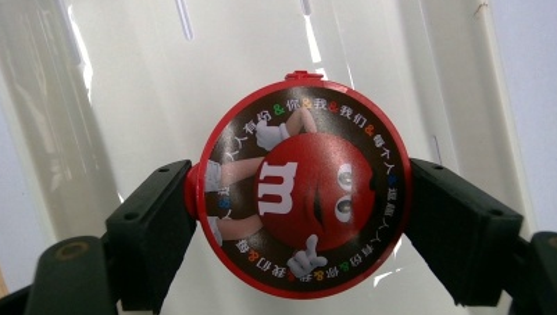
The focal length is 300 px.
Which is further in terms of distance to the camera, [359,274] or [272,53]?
[272,53]

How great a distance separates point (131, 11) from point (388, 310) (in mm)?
215

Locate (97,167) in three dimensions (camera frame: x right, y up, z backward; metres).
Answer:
(-0.089, -0.005, -0.146)

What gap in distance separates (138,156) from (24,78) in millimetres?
55

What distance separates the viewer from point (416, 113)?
0.175 m

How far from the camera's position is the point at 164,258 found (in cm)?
7.3

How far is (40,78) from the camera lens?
131 mm

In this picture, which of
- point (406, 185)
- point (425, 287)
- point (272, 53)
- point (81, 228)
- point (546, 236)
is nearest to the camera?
point (546, 236)

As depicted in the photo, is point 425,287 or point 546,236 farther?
point 425,287

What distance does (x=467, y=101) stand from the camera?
16.0cm

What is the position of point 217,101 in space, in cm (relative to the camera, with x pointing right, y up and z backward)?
(-3.2, 2.9, -15.6)

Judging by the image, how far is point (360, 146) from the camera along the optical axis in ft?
0.269

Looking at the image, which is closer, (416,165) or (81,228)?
(416,165)

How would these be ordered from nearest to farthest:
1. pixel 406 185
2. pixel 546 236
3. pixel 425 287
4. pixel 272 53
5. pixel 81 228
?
pixel 546 236 → pixel 406 185 → pixel 81 228 → pixel 272 53 → pixel 425 287

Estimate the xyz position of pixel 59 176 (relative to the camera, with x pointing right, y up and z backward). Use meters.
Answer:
(-0.096, -0.008, -0.129)

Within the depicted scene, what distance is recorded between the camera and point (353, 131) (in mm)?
81

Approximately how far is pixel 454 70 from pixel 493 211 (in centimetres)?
12.1

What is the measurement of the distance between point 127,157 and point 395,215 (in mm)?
127

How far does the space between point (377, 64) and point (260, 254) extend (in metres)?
0.132

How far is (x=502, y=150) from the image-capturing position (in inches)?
5.87

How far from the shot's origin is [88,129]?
0.477 ft

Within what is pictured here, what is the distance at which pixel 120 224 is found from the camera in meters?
0.062

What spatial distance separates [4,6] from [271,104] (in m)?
0.126
